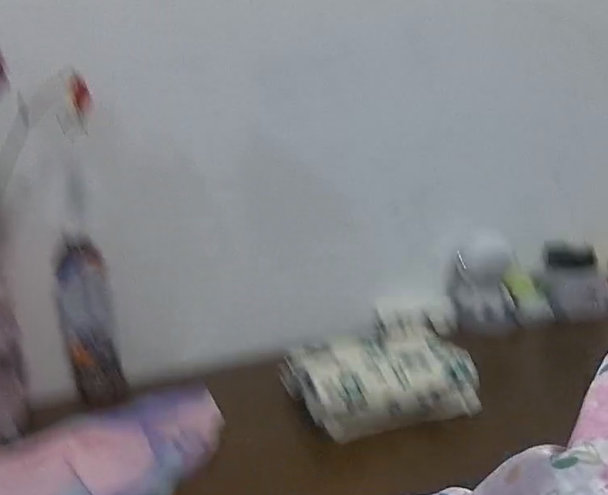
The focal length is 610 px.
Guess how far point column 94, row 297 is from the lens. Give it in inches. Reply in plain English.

From the lens, point column 94, row 297 is about 26.1 inches away.

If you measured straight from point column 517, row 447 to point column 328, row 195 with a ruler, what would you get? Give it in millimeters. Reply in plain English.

Between point column 517, row 447 and point column 328, row 195, the distance is 417 millimeters.

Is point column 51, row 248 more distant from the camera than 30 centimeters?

yes

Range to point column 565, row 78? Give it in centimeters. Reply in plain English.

Looking through the camera, point column 565, row 78 is about 85.3 centimeters away.

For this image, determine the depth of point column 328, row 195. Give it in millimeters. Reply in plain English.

Point column 328, row 195 lies at roughly 797 millimeters from the camera.

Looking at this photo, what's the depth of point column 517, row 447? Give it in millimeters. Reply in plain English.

From the lens, point column 517, row 447 is about 505 millimeters away.

